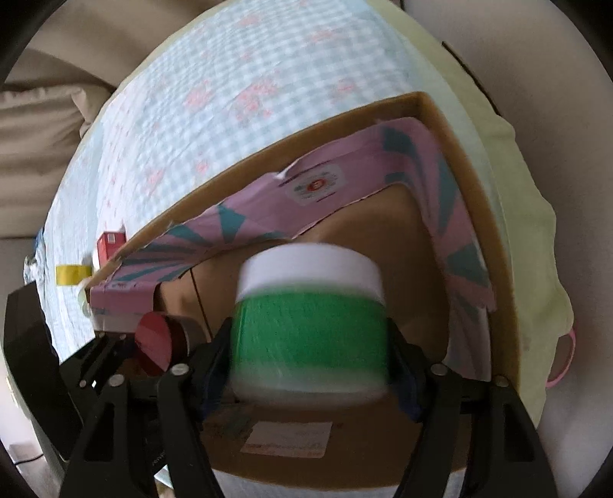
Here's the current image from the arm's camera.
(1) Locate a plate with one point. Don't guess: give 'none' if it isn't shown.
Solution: none
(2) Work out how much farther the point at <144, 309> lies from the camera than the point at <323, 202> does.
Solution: Approx. 8.1 centimeters
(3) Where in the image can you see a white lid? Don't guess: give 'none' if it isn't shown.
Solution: <310, 269>
